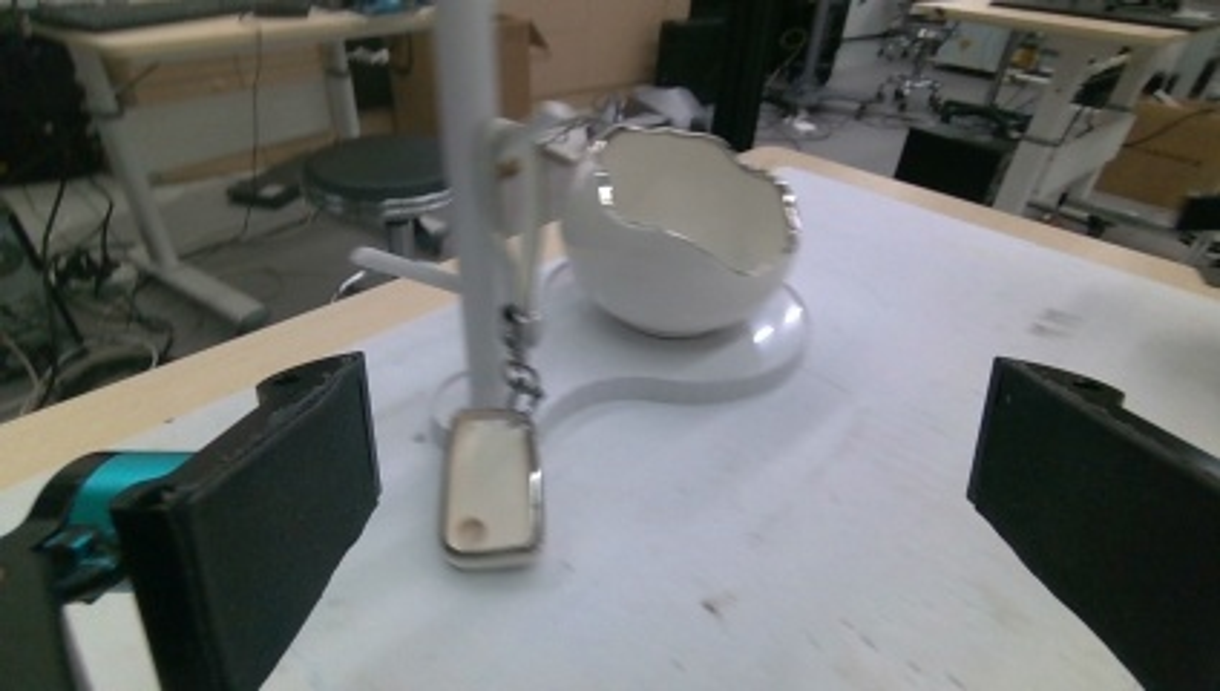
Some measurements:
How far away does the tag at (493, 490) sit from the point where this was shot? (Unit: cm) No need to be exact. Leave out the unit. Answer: 26
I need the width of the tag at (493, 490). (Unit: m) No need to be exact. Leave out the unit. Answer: 0.04
